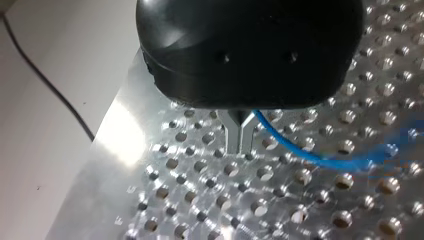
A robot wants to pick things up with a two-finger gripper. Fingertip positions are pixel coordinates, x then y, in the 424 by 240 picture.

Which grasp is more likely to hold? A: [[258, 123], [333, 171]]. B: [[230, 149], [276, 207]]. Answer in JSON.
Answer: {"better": "A", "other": "misses"}

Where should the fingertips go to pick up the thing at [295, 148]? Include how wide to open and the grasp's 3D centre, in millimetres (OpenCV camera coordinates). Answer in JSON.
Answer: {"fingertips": [[267, 125], [319, 170]], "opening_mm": 41, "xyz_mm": [43, 11, 169]}

